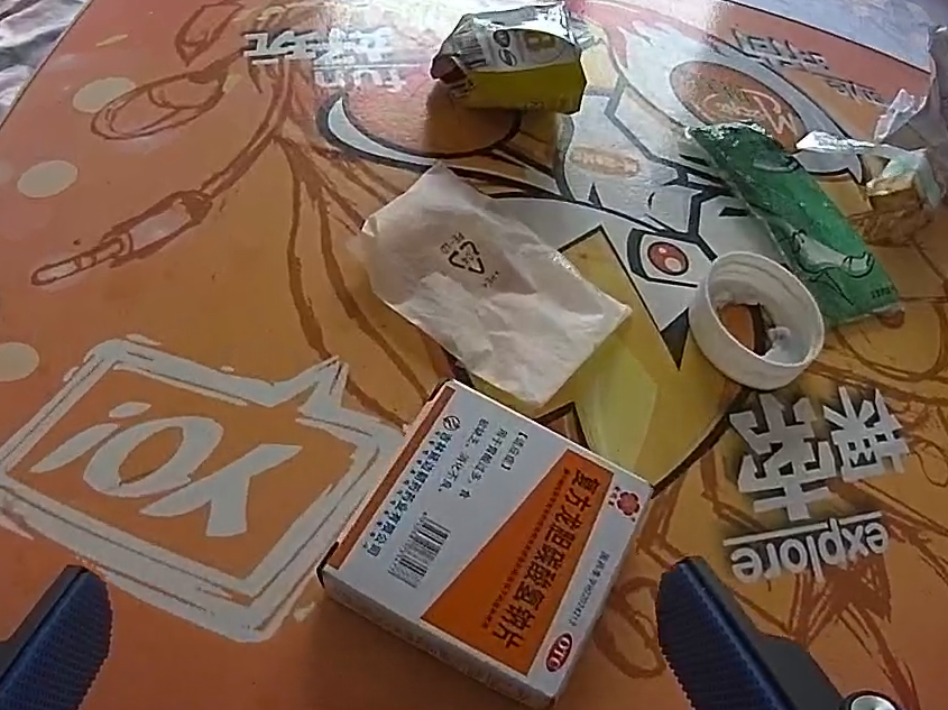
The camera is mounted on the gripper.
<question>closest to cam between the tape roll and the orange-and-white box?</question>
<answer>It's the orange-and-white box.</answer>
<question>28 mm wide hole, the orange-and-white box pass or not</question>
<answer>No.</answer>
<question>What depth would a depth sensor at the camera report for the green packet in mm? A rough figure will do.</question>
<answer>Its depth is about 200 mm.</answer>
